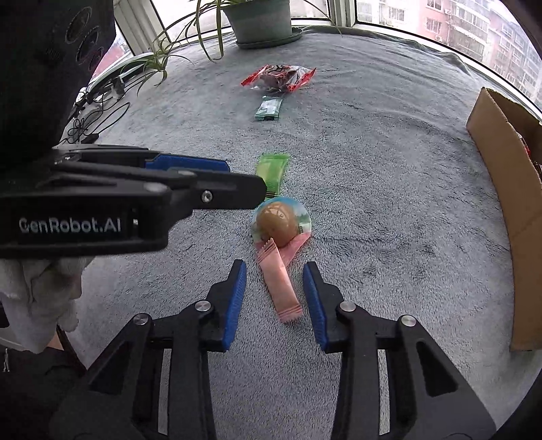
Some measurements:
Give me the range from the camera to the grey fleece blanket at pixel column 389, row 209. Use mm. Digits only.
133
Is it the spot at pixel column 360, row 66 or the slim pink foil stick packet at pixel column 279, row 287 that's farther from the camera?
spot at pixel column 360, row 66
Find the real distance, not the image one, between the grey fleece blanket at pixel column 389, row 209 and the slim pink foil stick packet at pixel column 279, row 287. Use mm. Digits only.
93
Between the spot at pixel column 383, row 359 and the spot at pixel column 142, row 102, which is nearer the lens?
spot at pixel column 383, row 359
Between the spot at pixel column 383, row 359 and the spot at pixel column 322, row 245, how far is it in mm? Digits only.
86
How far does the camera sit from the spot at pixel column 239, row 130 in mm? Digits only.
201
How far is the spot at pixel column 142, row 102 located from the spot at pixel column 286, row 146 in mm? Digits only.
370
